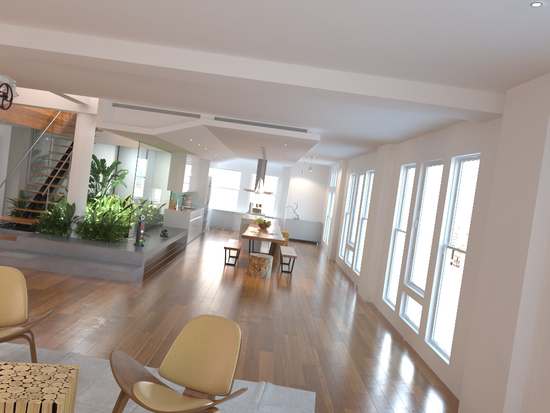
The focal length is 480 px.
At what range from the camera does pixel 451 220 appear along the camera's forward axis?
17.8 feet

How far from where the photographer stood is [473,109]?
4168mm

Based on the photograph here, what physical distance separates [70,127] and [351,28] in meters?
9.64

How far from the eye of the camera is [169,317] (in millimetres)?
5770

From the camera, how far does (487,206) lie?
4366 millimetres

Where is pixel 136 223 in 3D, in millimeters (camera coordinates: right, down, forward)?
(-2821, 355, 9677)

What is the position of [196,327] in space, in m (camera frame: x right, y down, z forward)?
(-0.57, 0.87, 3.44)

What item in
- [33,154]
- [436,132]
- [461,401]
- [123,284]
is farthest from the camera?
[33,154]

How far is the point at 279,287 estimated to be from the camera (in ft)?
27.4

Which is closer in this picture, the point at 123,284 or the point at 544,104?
the point at 544,104

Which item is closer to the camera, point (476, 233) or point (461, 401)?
point (461, 401)

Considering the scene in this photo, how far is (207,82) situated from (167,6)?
1428mm

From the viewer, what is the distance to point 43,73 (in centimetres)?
576

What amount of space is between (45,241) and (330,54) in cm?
612

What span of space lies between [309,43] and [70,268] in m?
5.47

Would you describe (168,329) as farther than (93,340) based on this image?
Yes

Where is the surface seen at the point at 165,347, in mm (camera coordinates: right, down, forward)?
(-1097, 1402, 4756)

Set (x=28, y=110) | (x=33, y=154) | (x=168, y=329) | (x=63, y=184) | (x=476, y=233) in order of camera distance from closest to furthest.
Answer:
(x=476, y=233)
(x=168, y=329)
(x=28, y=110)
(x=33, y=154)
(x=63, y=184)

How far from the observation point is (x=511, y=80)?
12.2 ft

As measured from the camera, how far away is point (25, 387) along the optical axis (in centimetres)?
249

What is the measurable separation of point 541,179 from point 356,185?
25.8 feet

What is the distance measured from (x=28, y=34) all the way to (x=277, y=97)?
245cm

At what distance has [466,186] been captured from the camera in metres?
5.18
